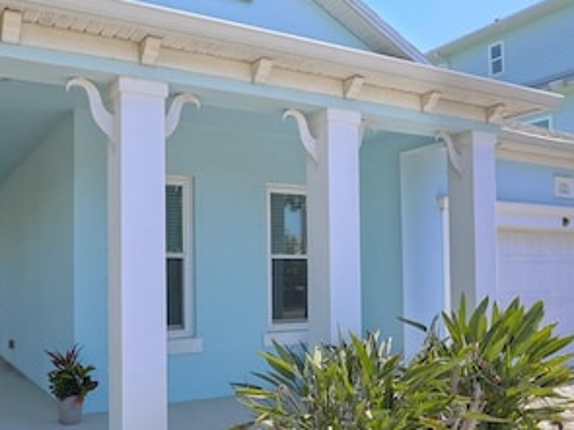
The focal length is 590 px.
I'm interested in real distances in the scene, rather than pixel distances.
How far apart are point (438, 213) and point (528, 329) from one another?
3775 mm

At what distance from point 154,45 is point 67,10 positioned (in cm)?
70

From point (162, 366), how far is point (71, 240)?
2741 mm

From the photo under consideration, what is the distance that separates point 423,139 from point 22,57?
5.45m

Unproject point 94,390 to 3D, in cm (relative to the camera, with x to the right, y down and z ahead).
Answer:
(-218, 199, 638)

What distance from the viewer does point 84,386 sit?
237 inches

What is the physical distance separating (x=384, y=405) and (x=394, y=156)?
17.3 feet

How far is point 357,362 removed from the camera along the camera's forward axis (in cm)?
426

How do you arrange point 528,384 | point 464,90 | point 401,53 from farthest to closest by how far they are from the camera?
1. point 401,53
2. point 464,90
3. point 528,384

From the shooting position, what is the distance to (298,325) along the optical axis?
804 cm

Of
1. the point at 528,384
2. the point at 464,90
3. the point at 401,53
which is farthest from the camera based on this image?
the point at 401,53

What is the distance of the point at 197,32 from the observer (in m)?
4.68

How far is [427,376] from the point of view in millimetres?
3903

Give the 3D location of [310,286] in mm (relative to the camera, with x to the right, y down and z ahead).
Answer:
(213, 703, 5607)

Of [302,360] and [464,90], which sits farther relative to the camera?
[464,90]

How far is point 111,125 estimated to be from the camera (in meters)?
4.65

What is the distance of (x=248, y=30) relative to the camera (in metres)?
4.91

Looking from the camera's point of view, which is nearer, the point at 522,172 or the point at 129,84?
the point at 129,84

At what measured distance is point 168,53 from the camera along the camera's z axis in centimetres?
485

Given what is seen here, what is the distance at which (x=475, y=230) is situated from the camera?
666 centimetres

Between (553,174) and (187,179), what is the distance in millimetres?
5435

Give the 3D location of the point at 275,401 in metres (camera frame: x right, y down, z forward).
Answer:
(-0.09, 1.33, 4.08)

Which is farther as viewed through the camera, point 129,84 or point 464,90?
point 464,90
